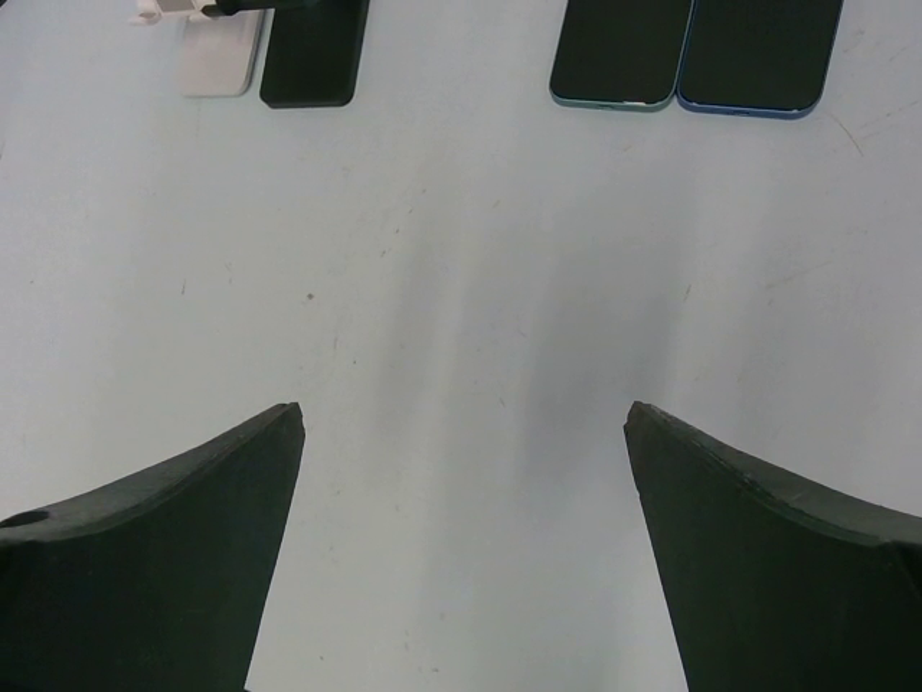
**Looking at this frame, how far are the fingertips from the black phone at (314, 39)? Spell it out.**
Thirteen inches

